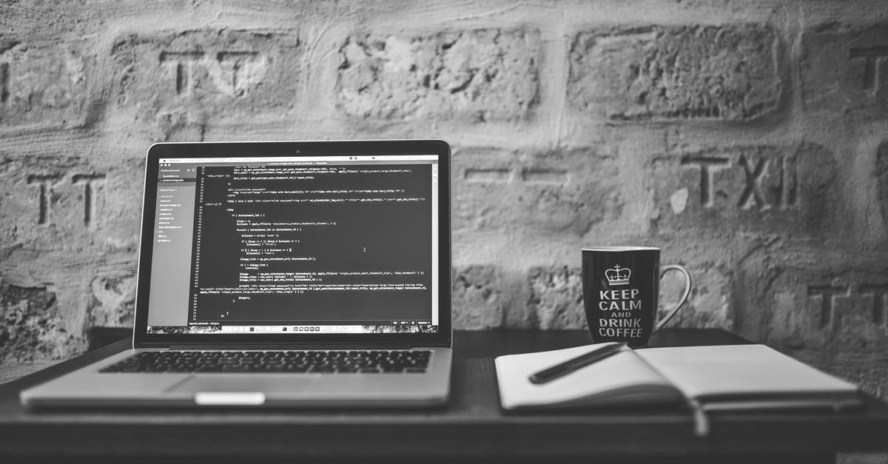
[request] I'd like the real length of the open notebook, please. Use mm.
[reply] About 252 mm
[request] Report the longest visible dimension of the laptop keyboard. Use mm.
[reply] About 265 mm
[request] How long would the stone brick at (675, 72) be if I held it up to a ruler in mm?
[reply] About 225 mm
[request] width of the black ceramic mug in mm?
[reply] About 92 mm
